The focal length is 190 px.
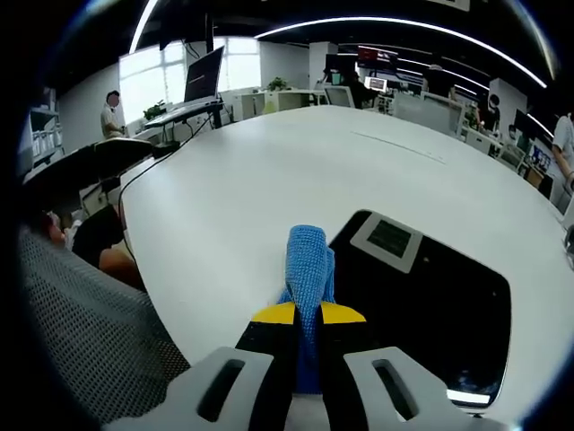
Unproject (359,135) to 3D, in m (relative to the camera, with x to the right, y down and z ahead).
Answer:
(0.179, -0.242, 0.495)

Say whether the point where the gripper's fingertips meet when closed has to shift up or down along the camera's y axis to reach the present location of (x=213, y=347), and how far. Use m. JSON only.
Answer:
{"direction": "down", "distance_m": 0.039}

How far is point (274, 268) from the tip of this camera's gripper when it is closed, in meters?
0.047

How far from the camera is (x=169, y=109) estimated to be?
6.023ft

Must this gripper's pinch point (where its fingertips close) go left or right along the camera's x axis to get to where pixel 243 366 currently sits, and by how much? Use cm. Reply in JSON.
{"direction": "left", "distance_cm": 3.1}

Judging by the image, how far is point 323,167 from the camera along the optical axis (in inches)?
12.26

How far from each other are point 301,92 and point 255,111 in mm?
1533

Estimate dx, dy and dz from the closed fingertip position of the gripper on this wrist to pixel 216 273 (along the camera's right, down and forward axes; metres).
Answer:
(-0.086, -0.005, 0.029)

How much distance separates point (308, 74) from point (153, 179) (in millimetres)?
6850

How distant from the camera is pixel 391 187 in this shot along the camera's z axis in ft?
0.867

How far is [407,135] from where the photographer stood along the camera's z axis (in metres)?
0.558

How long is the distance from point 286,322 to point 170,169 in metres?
0.426

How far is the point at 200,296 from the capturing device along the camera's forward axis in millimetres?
137

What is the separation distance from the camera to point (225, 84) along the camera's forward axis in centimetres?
373.6

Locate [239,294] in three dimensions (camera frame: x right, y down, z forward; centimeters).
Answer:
(-4.8, 6.3, 14.1)

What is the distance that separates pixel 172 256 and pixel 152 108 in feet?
9.776

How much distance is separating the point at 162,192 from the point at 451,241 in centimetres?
44.7

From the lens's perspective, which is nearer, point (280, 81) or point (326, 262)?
point (326, 262)

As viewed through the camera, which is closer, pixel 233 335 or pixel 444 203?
pixel 233 335

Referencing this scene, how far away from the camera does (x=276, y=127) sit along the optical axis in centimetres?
56.2

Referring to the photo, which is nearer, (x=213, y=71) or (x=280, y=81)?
(x=213, y=71)

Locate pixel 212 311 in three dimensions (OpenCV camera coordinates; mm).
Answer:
(-69, 75, 128)

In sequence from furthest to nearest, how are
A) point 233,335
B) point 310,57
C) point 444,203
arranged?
point 310,57 → point 444,203 → point 233,335

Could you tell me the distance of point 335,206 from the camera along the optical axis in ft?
0.750

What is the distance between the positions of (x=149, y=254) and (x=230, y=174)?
18.8 centimetres

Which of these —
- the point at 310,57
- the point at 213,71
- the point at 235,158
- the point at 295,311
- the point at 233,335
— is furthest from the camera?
the point at 310,57

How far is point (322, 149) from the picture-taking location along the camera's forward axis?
0.382 meters
